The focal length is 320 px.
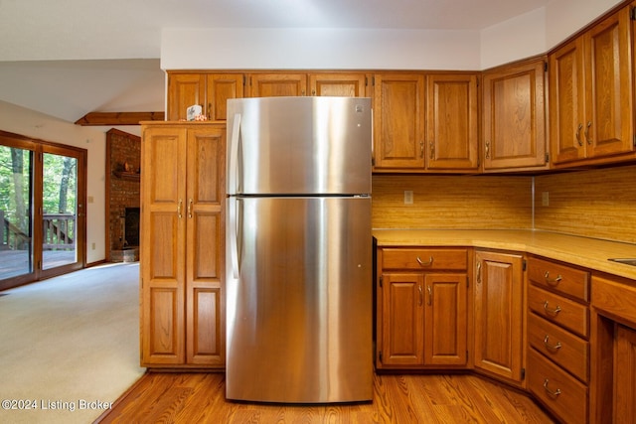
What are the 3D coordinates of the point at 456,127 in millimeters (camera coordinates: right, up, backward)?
(1010, 616, -2318)

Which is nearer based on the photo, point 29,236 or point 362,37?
point 362,37

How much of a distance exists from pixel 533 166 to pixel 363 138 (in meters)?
1.25

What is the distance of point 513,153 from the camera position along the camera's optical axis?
7.22 ft

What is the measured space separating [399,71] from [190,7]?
1.50 meters

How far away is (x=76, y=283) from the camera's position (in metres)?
4.43

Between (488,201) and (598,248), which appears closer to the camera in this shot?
(598,248)

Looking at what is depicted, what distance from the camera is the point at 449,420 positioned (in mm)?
1663

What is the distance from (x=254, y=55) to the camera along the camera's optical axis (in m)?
2.35

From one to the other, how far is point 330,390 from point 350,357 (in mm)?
210

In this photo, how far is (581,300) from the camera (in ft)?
4.67

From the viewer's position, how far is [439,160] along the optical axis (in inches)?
91.1

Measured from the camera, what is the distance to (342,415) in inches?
67.4

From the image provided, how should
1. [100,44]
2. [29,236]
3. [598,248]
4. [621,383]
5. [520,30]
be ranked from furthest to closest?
[29,236] > [100,44] > [520,30] > [598,248] > [621,383]

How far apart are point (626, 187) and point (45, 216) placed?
647 cm

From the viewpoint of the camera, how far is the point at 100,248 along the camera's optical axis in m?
5.77

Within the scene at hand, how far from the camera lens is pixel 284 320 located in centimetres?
174

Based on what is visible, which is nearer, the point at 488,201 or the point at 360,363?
the point at 360,363

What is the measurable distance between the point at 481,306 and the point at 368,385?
850 mm

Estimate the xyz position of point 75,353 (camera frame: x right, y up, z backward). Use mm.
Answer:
(-1833, -1065, -2400)

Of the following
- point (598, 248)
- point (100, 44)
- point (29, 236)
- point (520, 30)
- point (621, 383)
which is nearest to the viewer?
point (621, 383)

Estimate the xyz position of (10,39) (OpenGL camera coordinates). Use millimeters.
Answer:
(-2476, 1392, -2561)

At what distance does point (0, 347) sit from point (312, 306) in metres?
2.64
